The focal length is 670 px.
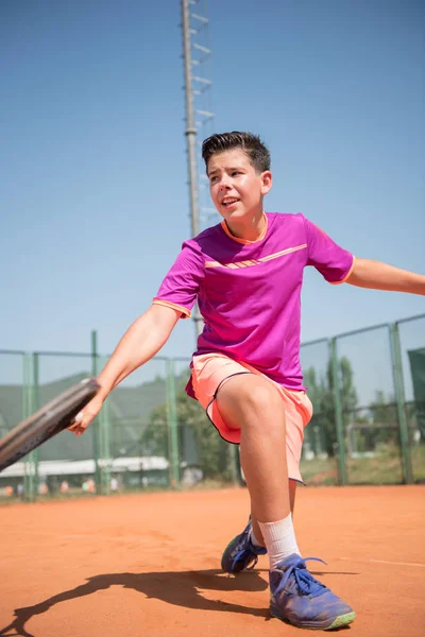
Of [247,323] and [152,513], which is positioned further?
[152,513]

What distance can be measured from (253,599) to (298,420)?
0.83 meters

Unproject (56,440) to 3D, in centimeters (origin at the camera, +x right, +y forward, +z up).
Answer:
(-332, 1423, -259)

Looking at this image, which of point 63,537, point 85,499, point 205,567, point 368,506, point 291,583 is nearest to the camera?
point 291,583

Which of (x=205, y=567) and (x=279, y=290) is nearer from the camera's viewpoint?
(x=279, y=290)

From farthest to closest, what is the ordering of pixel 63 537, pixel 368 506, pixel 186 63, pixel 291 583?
pixel 186 63, pixel 368 506, pixel 63 537, pixel 291 583

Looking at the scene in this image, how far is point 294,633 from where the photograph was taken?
93.0 inches

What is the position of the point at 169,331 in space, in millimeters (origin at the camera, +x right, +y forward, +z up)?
(-182, 2820, -56)

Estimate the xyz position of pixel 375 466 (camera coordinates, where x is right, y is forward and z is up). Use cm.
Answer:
(301, 1231, -273)

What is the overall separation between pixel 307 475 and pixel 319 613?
38.4 feet

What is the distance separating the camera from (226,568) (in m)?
3.50

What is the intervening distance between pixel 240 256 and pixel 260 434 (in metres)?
0.92

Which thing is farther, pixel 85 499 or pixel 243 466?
pixel 85 499

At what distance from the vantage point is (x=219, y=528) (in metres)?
5.88

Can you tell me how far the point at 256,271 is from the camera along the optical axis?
10.1 ft

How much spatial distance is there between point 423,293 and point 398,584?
1.37 meters

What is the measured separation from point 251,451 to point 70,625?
0.97 meters

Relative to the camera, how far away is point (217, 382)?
2.90 metres

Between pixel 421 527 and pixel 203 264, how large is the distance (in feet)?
10.2

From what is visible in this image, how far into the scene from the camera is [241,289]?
3.06m

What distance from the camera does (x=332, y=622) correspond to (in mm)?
2357

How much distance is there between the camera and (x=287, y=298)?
3133mm

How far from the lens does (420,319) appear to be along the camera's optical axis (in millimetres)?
11969
